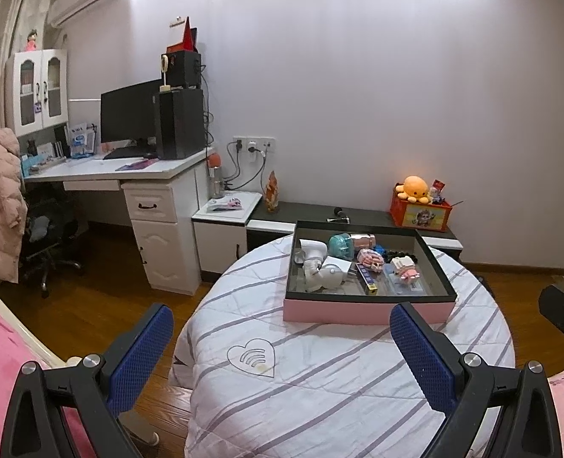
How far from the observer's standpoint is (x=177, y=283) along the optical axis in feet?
4.501

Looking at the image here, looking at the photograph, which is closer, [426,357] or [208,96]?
[426,357]

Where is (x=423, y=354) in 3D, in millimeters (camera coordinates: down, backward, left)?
(45, -76, -51)

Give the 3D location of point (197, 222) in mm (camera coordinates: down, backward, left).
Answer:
(-35, -1329, 444)

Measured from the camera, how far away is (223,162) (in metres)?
1.554

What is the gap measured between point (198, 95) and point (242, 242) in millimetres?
847

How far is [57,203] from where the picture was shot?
1252 millimetres

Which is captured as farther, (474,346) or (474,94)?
(474,94)

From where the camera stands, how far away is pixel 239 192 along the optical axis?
1.584 m

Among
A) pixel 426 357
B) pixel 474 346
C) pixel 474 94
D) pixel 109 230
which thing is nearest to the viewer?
pixel 426 357

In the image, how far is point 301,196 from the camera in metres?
1.581

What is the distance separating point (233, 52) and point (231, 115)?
0.390 m

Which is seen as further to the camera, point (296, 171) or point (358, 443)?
point (296, 171)

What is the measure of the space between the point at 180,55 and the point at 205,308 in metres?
1.252

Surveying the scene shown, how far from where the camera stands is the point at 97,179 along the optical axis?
111.7 cm

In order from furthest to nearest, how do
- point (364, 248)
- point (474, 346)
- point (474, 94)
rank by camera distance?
point (474, 94)
point (364, 248)
point (474, 346)

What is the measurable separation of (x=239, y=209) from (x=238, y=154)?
0.370m

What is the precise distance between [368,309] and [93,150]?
7.082 ft

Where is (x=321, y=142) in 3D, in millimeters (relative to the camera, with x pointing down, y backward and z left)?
(-493, -1421, -225)

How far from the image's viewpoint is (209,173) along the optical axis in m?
1.467

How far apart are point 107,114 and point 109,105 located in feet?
0.195

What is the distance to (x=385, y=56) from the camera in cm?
113.0

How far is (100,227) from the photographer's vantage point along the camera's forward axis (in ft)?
6.589
